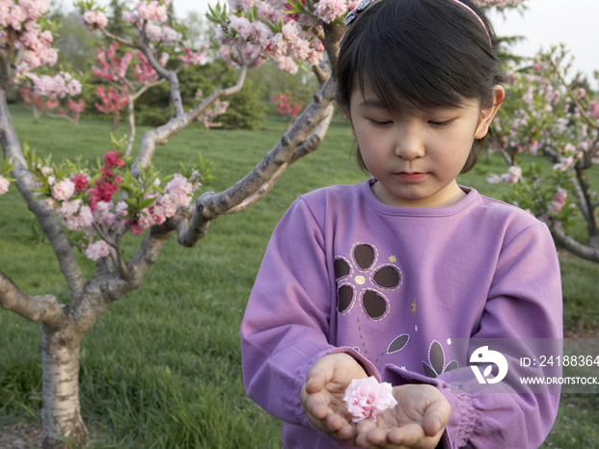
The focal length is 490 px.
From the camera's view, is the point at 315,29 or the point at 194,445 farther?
the point at 194,445

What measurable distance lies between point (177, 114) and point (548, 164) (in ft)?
53.8

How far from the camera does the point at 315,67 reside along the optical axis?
2.24 meters

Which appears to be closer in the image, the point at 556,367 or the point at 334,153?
the point at 556,367

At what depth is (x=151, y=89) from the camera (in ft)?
83.5

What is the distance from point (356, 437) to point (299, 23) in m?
1.78

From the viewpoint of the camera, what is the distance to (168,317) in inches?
163

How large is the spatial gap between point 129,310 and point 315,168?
8.51 metres

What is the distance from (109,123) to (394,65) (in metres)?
26.2

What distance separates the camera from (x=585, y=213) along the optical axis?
4837 millimetres

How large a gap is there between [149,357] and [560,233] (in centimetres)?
346

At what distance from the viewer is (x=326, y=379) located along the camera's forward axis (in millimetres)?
868

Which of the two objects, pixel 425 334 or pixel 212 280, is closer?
pixel 425 334

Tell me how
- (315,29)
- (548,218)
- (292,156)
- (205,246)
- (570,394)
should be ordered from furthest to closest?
(205,246) > (548,218) > (570,394) > (292,156) > (315,29)

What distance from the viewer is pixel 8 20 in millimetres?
2447

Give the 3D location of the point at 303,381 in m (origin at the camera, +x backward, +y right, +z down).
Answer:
(-0.90, 0.01, 0.29)

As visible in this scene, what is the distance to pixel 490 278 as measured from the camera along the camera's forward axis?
111 centimetres

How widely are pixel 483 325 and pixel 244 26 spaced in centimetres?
173

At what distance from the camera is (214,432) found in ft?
8.21

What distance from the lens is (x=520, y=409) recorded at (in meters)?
0.95

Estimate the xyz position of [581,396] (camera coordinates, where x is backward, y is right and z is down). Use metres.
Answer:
(-3.69, 2.11, 1.29)

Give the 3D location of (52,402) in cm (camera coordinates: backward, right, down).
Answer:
(-253, -127, 92)

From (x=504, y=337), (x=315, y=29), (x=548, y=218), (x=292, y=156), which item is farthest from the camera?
(x=548, y=218)
